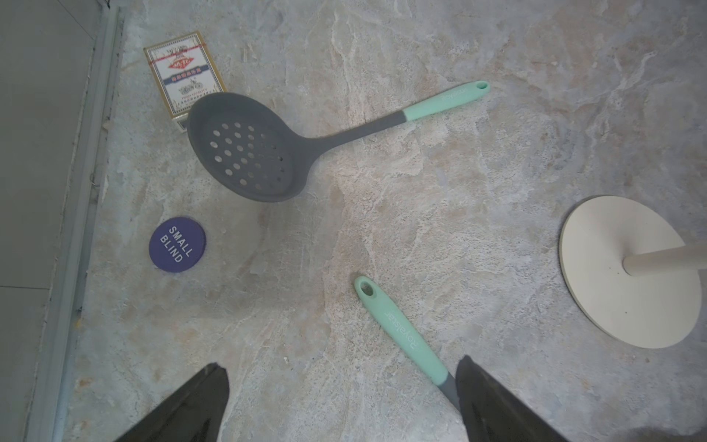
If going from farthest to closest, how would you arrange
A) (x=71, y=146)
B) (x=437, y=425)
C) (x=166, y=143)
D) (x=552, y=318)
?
(x=71, y=146) > (x=166, y=143) > (x=552, y=318) > (x=437, y=425)

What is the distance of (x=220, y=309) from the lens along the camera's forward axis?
0.211 m

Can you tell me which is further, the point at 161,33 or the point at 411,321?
the point at 161,33

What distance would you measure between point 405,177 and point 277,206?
0.432 ft

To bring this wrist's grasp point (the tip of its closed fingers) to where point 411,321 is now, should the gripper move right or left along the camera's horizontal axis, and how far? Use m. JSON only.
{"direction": "right", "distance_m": 0.060}

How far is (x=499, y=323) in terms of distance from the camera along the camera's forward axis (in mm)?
223

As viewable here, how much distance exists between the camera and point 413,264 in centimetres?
23.1

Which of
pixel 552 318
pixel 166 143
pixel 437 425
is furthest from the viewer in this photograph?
pixel 166 143

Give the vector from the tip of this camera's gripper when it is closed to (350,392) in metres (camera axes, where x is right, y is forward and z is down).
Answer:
(0.005, 0.106, 0.072)

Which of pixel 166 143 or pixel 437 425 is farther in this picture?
pixel 166 143

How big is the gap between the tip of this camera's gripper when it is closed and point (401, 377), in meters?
0.138

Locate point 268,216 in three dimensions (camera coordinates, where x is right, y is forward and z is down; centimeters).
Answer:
(-7.1, 23.4, -1.3)

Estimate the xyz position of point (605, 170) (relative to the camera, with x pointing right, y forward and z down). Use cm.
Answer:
(28.7, 27.0, -6.3)

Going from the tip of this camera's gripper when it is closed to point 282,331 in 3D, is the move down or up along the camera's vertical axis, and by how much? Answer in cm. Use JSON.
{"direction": "down", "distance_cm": 2.9}

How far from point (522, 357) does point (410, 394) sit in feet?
0.346

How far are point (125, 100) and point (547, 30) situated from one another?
0.505 metres

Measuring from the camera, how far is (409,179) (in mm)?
253

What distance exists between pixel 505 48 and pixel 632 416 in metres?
0.376

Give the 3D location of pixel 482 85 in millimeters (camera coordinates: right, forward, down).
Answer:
(159, 281, -156)

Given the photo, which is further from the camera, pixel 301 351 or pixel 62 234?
pixel 62 234

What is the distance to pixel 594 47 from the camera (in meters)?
0.315

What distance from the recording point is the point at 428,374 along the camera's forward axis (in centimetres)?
19.8

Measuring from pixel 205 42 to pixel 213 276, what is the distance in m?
0.252

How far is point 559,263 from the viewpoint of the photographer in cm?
24.0

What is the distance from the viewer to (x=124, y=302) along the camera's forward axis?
0.681ft

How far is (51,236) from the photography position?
253mm

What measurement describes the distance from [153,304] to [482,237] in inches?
11.91
